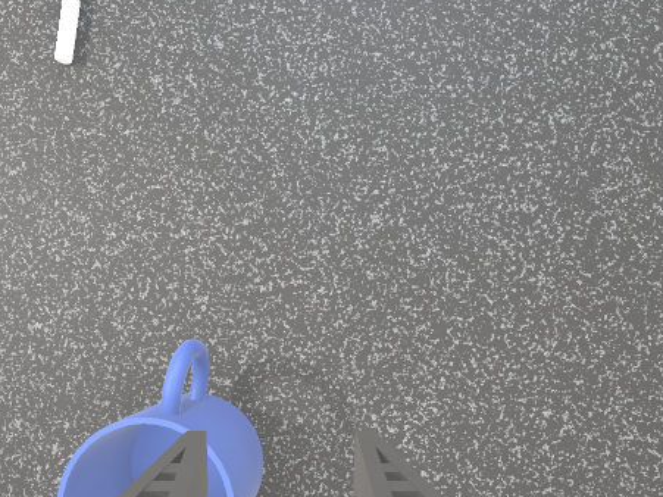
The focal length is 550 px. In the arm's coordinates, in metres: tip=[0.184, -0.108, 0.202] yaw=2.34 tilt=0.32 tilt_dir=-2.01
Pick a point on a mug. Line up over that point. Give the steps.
Mug: at (146, 443)
Going straight down, the gripper lands at: (322, 369)
Gap right in the image ≈ -0.112 m
Gap up in the image ≈ -0.048 m
Image right, in the arm's axes = (cos(yaw), sin(yaw)) = (cos(2.34), sin(2.34)) = (-0.696, 0.718)
Image up, in the arm's axes = (-sin(yaw), cos(yaw)) = (-0.718, -0.696)
Move = gap right × image right + gap up × image up = -0.112 × (-0.696, 0.718) + (-0.048) × (-0.718, -0.696) = (0.112, -0.047) m
Goal = tip + move = (0.184, -0.108) + (0.112, -0.047) = (0.296, -0.155) m
Length of the move = √(0.112² + (-0.047)²) = 0.121 m
Lined up to begin with (within 0.02 m)? 0.121 ≥ 0.02, so no
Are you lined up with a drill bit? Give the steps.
Drill bit: at (71, 3)
Going straight down, the gripper lands at: (322, 369)
Gap right in the image ≈ -0.167 m
Gap up in the image ≈ 0.238 m
Image right, in the arm's axes = (cos(yaw), sin(yaw)) = (cos(2.34), sin(2.34)) = (-0.696, 0.718)
Image up, in the arm's axes = (-sin(yaw), cos(yaw)) = (-0.718, -0.696)
Move = gap right × image right + gap up × image up = -0.167 × (-0.696, 0.718) + 0.238 × (-0.718, -0.696) = (-0.055, -0.286) m
Goal = tip + move = (0.184, -0.108) + (-0.055, -0.286) = (0.129, -0.394) m
Length of the move = √((-0.055)² + (-0.286)²) = 0.291 m
Lined up (within 0.02 m)? 0.291 ≥ 0.02, so no
